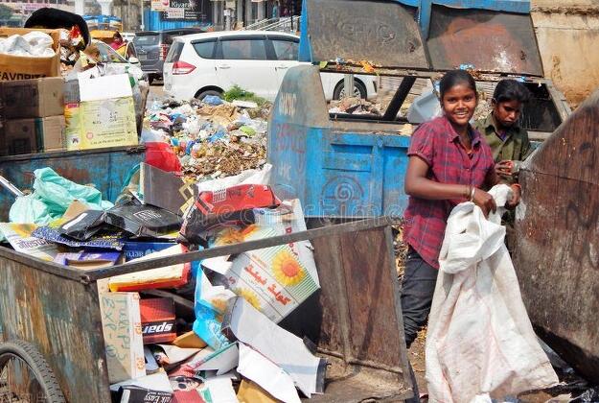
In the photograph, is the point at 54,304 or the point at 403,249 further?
the point at 403,249

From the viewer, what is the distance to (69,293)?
95.9 inches

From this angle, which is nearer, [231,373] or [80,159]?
[231,373]

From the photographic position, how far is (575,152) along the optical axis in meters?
3.44

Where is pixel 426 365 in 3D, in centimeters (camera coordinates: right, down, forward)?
(49, 63, 323)

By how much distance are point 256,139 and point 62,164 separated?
22.3ft

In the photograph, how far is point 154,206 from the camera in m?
4.21

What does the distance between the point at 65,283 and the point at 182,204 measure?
1923mm

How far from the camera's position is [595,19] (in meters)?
8.16

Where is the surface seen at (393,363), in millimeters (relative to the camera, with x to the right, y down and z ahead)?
(340, 584, 3012)

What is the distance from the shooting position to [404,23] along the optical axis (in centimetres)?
643

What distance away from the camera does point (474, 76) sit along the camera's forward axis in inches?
241

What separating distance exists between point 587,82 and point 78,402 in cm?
699

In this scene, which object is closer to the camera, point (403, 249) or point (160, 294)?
point (160, 294)

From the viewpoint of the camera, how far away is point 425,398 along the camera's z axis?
12.9ft

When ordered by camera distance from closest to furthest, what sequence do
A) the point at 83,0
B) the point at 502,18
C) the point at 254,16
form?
the point at 502,18, the point at 254,16, the point at 83,0

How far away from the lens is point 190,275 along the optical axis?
329 centimetres

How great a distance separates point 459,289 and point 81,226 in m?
1.65

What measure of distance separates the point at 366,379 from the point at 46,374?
117 centimetres

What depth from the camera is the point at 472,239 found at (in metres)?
3.11

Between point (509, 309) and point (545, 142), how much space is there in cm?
84

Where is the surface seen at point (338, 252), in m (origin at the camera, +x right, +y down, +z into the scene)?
(0.15, 0.20, 3.17)

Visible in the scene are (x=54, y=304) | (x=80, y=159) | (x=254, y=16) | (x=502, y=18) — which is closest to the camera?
(x=54, y=304)
